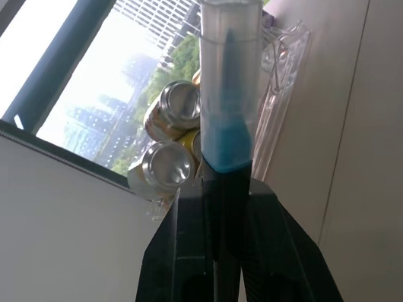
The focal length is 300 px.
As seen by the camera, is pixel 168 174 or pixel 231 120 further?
pixel 168 174

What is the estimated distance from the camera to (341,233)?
0.687ft

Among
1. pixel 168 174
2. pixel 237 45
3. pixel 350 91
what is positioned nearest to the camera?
pixel 237 45

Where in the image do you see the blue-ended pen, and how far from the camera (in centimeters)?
(227, 133), 7.0 centimeters

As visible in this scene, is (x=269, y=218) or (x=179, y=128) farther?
(x=179, y=128)

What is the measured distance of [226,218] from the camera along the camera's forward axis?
0.08 metres

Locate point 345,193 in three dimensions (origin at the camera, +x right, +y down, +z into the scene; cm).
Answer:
(10.7, 3.1, 22.4)

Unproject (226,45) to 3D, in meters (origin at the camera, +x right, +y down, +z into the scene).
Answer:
(0.005, -0.023, 0.065)

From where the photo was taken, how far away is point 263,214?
73mm

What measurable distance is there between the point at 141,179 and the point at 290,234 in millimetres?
319

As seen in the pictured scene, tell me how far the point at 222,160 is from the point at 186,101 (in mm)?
311

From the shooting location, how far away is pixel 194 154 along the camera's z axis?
1.153ft

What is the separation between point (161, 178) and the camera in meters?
0.35

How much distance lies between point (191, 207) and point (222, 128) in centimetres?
2.1

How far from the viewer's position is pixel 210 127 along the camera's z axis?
0.07 m

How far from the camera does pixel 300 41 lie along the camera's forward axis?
40.2 cm

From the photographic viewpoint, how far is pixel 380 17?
0.29 meters

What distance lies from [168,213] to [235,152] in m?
0.02
